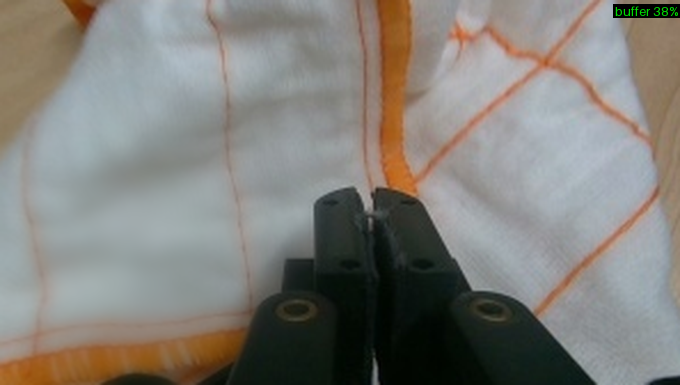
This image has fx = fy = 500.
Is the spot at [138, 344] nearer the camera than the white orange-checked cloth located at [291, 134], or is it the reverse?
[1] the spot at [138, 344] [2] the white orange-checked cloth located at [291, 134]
[1]
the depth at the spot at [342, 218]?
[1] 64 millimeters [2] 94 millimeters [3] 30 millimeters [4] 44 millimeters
[2]
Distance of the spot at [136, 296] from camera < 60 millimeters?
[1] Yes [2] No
[2]
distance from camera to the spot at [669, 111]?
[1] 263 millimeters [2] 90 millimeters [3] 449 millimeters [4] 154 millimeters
[4]
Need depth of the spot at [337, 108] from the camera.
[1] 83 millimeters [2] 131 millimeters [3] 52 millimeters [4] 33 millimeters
[2]
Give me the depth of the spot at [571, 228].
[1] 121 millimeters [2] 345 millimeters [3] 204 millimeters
[1]
